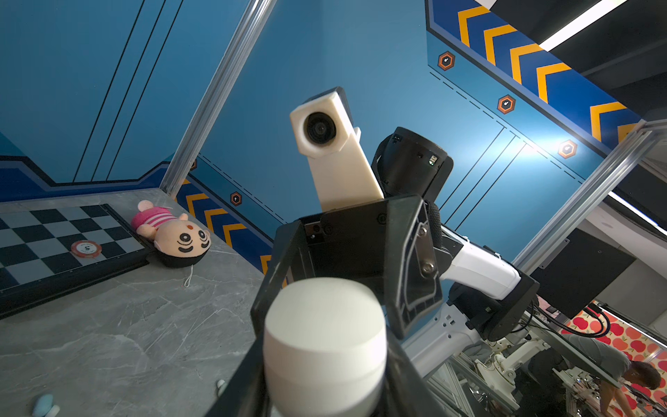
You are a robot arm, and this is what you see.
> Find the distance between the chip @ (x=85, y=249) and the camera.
414 mm
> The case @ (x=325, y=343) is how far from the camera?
66 mm
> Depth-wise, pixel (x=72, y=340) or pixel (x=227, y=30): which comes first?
pixel (x=72, y=340)
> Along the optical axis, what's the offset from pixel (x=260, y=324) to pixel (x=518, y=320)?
259 mm
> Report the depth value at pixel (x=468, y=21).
618 mm
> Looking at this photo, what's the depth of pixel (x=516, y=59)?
611 mm
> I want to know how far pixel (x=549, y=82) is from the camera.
607 mm
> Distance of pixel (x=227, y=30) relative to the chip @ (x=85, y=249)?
607 mm
